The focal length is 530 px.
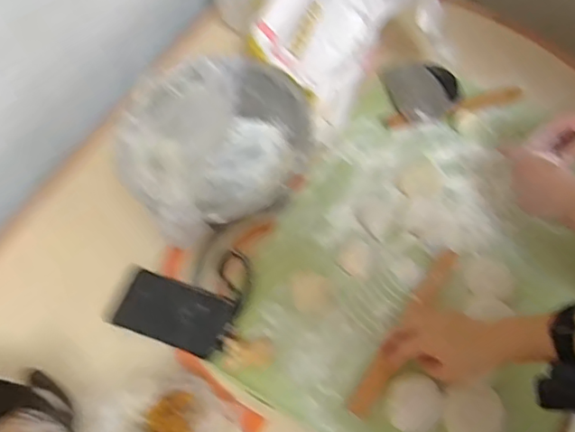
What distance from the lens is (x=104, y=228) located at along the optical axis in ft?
2.84

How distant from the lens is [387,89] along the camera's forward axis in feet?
2.85

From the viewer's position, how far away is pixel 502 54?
35.81 inches

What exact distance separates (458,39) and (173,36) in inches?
21.05

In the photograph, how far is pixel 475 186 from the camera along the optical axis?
808 millimetres

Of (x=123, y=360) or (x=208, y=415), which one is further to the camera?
(x=123, y=360)

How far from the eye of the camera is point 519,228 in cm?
76.5

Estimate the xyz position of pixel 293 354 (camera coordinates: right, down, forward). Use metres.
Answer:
(0.011, 0.185, 0.730)

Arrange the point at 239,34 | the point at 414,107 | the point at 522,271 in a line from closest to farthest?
the point at 522,271 < the point at 414,107 < the point at 239,34

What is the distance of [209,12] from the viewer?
0.96 metres

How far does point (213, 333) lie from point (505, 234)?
17.67 inches

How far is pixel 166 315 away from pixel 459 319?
0.40 metres

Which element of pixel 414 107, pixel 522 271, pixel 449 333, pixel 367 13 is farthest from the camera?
pixel 414 107

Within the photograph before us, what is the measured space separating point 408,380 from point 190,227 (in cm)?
34.6

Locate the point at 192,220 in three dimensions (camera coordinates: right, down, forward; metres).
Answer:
(-0.123, 0.005, 0.715)

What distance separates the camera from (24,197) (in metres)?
0.90

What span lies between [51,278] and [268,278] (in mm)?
332

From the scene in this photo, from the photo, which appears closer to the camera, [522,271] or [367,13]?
[367,13]

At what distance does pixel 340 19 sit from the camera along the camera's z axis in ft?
2.29

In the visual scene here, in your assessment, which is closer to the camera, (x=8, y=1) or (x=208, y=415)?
(x=208, y=415)

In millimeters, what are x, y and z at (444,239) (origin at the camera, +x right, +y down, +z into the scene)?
(235, 34, 769)

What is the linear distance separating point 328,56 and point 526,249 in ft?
1.34

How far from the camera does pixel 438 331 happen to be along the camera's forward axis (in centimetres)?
61.8
